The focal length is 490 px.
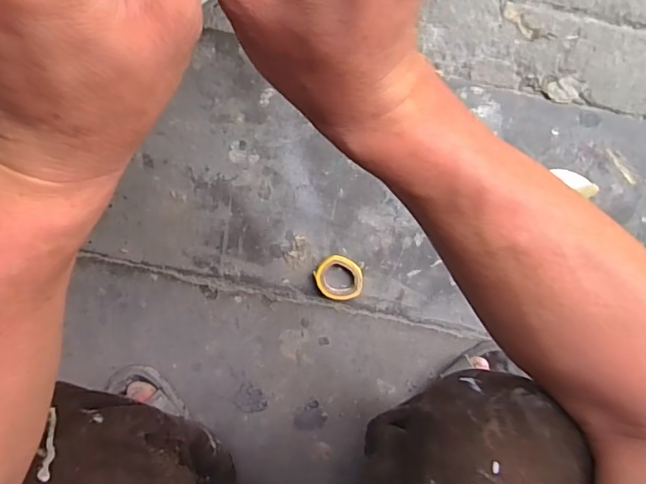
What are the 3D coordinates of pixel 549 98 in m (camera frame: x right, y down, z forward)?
(0.256, -0.162, 0.566)

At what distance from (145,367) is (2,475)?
1.392 ft

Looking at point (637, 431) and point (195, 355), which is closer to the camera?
point (637, 431)

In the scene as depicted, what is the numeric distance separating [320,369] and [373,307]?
0.349 feet

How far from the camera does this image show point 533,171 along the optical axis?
8.88 inches

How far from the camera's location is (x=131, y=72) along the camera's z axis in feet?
0.485

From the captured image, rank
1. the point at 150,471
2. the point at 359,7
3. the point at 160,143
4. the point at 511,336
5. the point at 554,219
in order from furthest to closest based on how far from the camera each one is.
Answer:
the point at 160,143 > the point at 150,471 > the point at 511,336 > the point at 554,219 > the point at 359,7

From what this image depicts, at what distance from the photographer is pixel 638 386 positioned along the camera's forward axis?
0.745ft

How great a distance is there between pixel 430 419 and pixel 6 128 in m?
0.242

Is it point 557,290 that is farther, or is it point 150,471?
point 150,471

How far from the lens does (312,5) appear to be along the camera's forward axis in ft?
0.519

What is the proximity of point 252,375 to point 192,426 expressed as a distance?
11.2cm

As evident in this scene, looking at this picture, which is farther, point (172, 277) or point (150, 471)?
point (172, 277)

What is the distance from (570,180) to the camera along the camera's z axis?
22.42 inches

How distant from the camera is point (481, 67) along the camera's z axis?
567mm

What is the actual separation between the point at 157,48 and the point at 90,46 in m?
0.022

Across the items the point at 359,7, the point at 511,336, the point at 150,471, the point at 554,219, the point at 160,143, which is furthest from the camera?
the point at 160,143

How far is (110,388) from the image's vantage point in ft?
2.028

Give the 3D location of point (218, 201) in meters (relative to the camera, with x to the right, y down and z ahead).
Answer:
(-0.126, -0.049, 0.592)

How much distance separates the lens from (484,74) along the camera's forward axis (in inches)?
22.33

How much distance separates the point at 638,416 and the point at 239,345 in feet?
1.527

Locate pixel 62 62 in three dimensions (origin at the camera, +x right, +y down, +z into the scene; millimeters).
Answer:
(-71, -49, 134)

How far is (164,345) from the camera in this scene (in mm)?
622
